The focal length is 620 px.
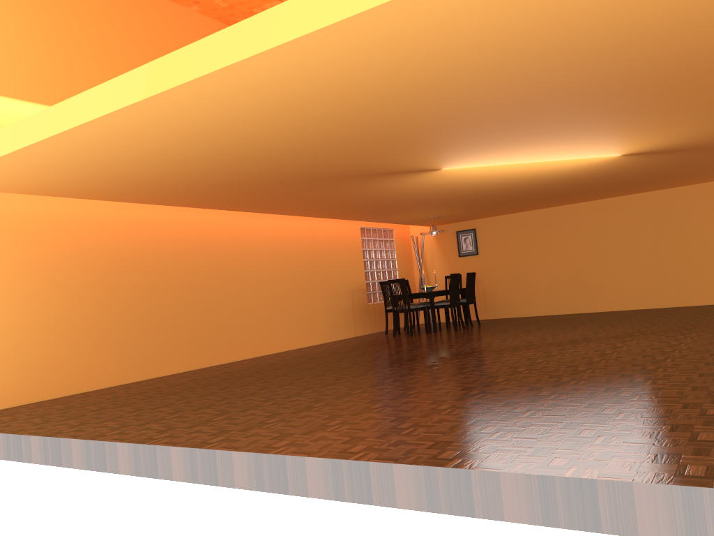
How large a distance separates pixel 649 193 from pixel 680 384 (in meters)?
6.60

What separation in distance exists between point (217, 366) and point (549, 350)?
3654 millimetres

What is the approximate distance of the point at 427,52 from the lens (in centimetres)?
284

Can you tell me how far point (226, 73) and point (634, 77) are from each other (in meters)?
2.29

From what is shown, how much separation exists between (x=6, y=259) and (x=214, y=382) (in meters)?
2.03

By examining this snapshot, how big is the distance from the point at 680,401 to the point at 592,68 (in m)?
1.75

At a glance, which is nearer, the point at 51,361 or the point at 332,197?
the point at 51,361

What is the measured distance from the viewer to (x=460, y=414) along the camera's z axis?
307 centimetres

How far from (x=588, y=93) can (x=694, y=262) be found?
6170mm

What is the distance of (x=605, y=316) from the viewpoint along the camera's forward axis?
850 centimetres

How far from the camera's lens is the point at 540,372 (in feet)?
13.7

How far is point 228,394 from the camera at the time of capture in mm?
4597

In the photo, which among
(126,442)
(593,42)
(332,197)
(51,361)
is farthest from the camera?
(332,197)

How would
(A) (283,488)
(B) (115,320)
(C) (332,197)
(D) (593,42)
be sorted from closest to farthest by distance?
(A) (283,488) < (D) (593,42) < (B) (115,320) < (C) (332,197)

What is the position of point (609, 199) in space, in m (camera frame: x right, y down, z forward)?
(3.85, -1.05, 9.41)

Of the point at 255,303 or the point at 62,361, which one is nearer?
the point at 62,361

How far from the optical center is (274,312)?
7979 millimetres

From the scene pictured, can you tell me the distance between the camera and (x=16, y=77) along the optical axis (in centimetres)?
547

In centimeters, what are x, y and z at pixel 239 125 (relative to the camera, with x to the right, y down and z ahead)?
(-70, -85, 368)

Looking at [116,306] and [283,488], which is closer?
[283,488]

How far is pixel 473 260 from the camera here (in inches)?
419

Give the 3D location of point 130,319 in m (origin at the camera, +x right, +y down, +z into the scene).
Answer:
(-2.26, 0.51, 6.18)

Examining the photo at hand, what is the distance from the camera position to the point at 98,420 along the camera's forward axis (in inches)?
158
